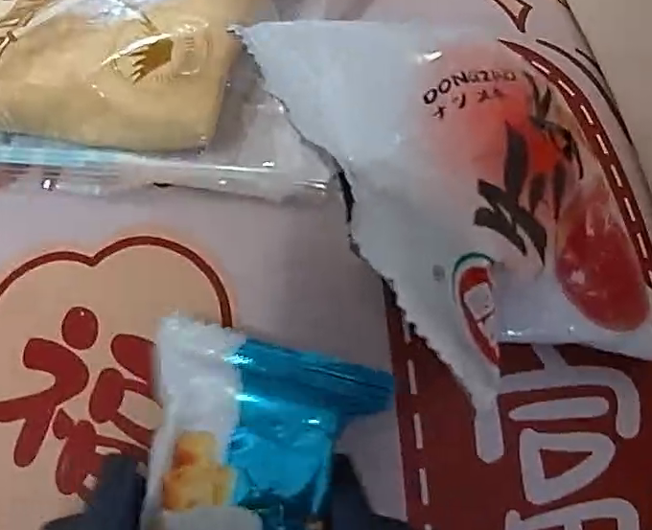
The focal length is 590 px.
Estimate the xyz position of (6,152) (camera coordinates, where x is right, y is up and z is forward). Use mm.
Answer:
(-87, 33, 143)

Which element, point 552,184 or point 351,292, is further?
point 351,292

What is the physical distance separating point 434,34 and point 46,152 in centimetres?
10.3

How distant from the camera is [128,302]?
0.451 feet

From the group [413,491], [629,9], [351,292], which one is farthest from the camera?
[629,9]

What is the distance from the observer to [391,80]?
0.115 m

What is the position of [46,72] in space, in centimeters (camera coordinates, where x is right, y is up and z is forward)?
(-7.0, 5.2, 13.4)

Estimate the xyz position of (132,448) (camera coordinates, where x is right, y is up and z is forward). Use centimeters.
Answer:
(-4.3, -4.1, 12.2)

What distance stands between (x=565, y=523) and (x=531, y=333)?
50 mm

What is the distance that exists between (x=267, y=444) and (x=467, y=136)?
0.224 ft

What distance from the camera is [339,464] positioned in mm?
110

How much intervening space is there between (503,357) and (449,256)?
56 mm

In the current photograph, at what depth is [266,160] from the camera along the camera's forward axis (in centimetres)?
15.3

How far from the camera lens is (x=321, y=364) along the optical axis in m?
0.122

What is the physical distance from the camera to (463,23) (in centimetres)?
20.8

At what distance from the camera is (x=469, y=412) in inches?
5.45

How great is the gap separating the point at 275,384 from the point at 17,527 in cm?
6.8

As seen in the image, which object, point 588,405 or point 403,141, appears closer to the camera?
point 403,141

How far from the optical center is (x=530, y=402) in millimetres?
142

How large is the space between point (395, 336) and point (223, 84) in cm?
7.6

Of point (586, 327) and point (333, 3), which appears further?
point (333, 3)

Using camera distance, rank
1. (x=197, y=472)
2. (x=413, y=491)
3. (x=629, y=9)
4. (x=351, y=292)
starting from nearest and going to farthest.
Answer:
1. (x=197, y=472)
2. (x=413, y=491)
3. (x=351, y=292)
4. (x=629, y=9)

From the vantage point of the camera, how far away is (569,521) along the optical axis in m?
0.129
